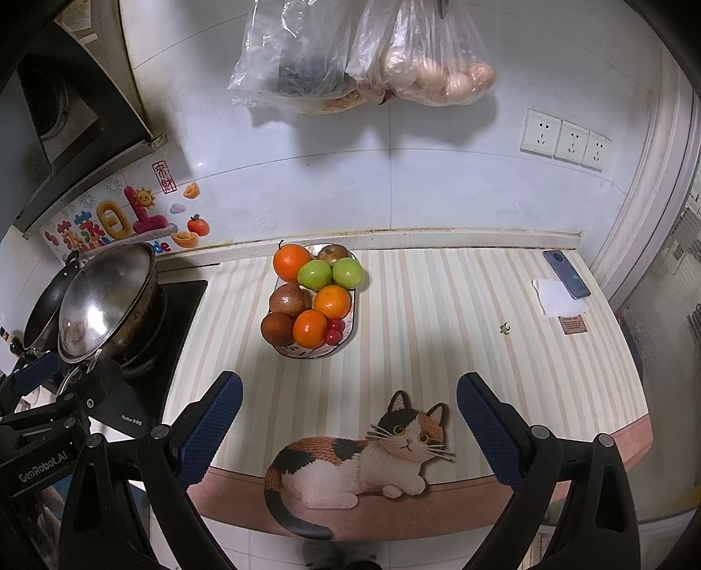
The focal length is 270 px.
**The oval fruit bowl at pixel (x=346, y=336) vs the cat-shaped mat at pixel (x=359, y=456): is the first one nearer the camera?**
nope

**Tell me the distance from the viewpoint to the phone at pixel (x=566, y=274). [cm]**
48.1 cm

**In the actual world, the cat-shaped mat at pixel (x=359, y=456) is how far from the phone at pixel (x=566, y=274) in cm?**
58.8 cm

